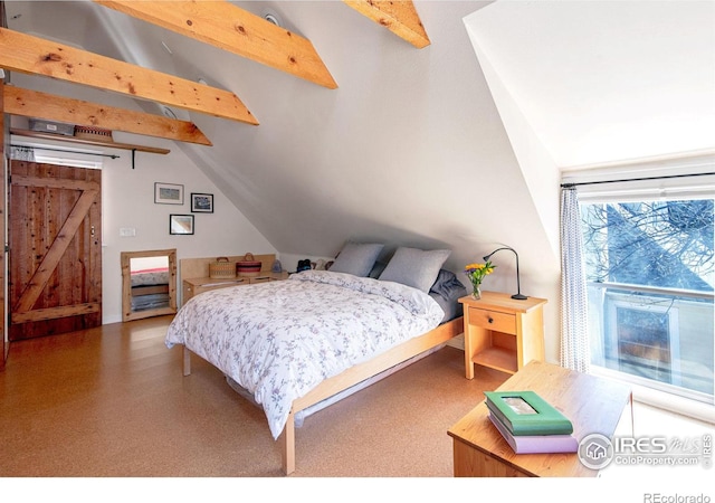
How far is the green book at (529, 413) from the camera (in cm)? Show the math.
Opposite edges: (485, 393), (573, 431)
Real span ≈ 35.0 cm
Span in pixels = √((573 − 485)² + (431 − 393)²) = 96 px
Focal length ≈ 330 px
Distance = focal length × real span ÷ span in pixels = 330 × 35.0 ÷ 96 = 120.3 cm
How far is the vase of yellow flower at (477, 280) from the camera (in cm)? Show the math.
Opposite edges: (478, 263), (478, 299)
Real span ≈ 29.3 cm
Span in pixels = 299 − 263 = 36 px
Distance = focal length × real span ÷ span in pixels = 330 × 29.3 ÷ 36 = 268.6 cm
